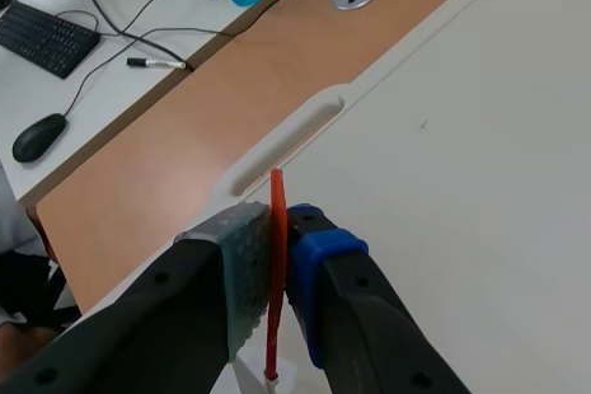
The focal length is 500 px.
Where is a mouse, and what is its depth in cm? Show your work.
Pixel: (36, 139)
Endpoints: (16, 159), (61, 114)
Apparent size = sqrt((61 - 16)^2 + (159 - 114)^2) = 64 px
True size: about 10.5 cm
Distance = focal length * true size / apparent size = 500 * 10.5 / 64 = 82.0 cm
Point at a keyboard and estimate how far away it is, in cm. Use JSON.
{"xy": [56, 43], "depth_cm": 100.1}
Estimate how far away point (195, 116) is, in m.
0.764
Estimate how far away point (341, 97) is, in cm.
36.2
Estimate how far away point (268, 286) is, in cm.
12.6
